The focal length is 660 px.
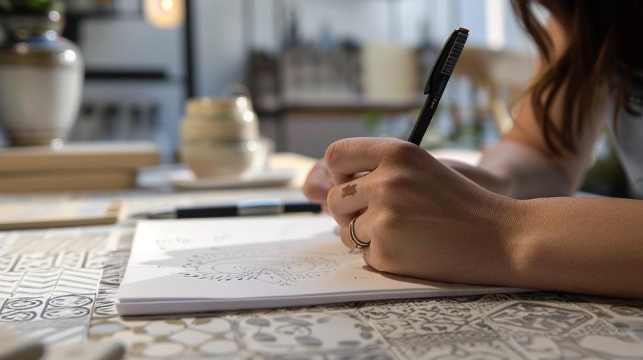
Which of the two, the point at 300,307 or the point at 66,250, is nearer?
the point at 300,307

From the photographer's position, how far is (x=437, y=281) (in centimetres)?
44

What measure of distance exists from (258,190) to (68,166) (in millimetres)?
340

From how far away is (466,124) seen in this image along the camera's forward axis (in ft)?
12.2

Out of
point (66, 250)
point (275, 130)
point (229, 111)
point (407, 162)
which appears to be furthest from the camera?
point (275, 130)

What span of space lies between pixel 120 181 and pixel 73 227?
0.43 m

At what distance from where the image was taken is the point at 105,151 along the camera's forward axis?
116 centimetres

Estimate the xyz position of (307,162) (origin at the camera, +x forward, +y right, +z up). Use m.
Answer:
(1.40, -0.03, 0.04)

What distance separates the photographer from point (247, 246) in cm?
56

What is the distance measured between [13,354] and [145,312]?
126 millimetres

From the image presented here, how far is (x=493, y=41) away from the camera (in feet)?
12.7

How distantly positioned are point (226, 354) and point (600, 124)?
681mm

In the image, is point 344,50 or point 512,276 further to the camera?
point 344,50

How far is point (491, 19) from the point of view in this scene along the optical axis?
12.7ft

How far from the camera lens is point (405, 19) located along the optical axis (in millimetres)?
4169

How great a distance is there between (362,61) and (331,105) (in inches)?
20.2

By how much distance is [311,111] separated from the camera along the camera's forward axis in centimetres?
346

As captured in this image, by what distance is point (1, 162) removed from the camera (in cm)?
112

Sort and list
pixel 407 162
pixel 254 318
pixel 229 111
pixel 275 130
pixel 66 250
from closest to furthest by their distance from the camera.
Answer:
pixel 254 318 < pixel 407 162 < pixel 66 250 < pixel 229 111 < pixel 275 130

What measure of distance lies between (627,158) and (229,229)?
489mm

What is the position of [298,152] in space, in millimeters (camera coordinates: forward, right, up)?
(3524, -120, 143)

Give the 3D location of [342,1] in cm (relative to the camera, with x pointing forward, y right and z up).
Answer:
(398, 13, 105)

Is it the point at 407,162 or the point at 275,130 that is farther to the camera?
the point at 275,130
